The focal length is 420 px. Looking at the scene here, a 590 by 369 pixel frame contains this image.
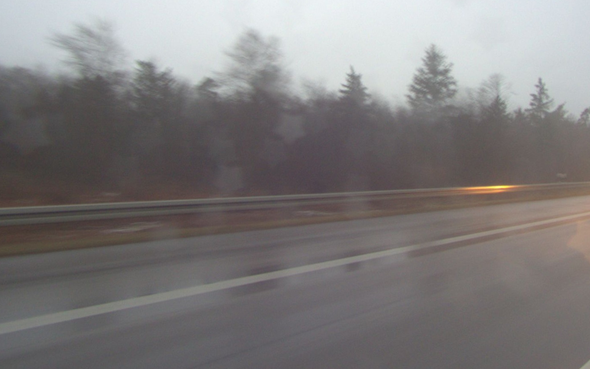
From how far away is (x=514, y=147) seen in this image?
1747 inches

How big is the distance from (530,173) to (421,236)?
45.8 m

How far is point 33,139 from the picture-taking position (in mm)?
45848

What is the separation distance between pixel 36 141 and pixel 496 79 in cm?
5898

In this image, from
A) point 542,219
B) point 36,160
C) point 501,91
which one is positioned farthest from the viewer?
point 501,91

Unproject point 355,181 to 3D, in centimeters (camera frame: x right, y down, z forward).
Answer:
(658, -30, 4576)

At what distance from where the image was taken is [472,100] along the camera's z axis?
46401 mm

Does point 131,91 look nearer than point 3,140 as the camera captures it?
No

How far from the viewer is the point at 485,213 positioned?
44.0ft

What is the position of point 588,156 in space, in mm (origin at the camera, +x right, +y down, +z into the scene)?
(55022, -5020, 77858)

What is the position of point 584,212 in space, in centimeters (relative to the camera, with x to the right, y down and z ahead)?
(999, 93, 1444)

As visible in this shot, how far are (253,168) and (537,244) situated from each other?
80.0ft

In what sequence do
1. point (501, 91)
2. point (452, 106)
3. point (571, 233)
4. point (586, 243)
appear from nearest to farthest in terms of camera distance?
point (586, 243)
point (571, 233)
point (452, 106)
point (501, 91)

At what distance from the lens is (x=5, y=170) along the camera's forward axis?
3323 centimetres

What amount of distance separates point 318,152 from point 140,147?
24.2 m

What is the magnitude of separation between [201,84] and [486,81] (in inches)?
1884

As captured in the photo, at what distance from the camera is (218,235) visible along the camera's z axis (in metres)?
9.35

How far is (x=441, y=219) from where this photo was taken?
1231 cm

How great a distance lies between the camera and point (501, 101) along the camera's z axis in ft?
196

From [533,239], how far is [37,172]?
127 feet

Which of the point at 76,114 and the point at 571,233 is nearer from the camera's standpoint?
the point at 571,233

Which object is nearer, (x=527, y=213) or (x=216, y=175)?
(x=527, y=213)

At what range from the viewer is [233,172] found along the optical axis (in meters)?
35.2
